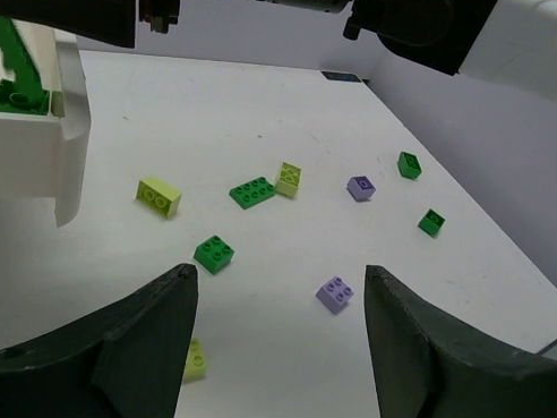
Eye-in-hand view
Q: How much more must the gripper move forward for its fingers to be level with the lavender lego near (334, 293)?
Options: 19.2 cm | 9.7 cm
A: 19.2 cm
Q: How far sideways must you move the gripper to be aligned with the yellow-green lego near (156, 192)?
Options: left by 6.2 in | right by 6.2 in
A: left by 6.2 in
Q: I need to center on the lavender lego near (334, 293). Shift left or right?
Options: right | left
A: right
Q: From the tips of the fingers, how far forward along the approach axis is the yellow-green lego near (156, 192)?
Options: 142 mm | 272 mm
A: 272 mm
